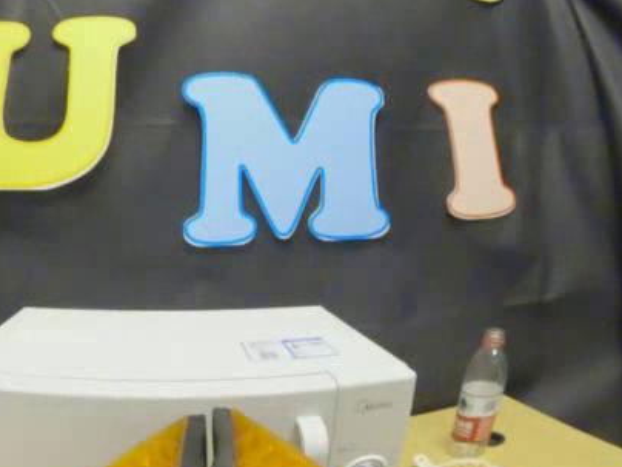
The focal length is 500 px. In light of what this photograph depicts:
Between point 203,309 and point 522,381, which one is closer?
point 203,309

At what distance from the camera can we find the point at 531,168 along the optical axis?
3.433ft

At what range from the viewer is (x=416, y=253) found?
3.015 feet

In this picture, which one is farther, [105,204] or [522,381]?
[522,381]

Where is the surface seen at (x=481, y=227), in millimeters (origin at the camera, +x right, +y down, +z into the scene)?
(352, -8, 973)

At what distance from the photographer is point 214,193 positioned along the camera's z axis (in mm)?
788

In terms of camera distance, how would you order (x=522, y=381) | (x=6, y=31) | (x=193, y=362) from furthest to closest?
(x=522, y=381) → (x=6, y=31) → (x=193, y=362)

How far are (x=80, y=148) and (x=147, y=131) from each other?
0.373ft

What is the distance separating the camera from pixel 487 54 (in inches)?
40.29

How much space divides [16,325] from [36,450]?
23.2 centimetres

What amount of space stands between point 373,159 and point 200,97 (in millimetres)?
336

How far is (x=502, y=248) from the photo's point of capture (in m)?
0.989

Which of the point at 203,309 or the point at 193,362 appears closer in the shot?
the point at 193,362

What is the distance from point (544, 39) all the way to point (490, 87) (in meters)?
0.309

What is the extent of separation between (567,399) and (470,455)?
0.545 metres

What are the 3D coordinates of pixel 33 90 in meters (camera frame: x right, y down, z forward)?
(-0.446, -0.264, 0.677)

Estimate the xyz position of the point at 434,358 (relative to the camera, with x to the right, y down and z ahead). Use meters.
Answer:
(0.251, 0.276, 0.921)

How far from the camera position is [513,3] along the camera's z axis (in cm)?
108.0

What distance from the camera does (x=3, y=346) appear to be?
43.7 cm

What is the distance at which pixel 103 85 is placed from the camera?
71.6 centimetres

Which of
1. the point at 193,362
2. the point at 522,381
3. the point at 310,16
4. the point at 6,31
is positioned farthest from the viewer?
the point at 522,381

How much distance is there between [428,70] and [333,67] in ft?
0.732

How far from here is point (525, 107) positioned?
41.50 inches
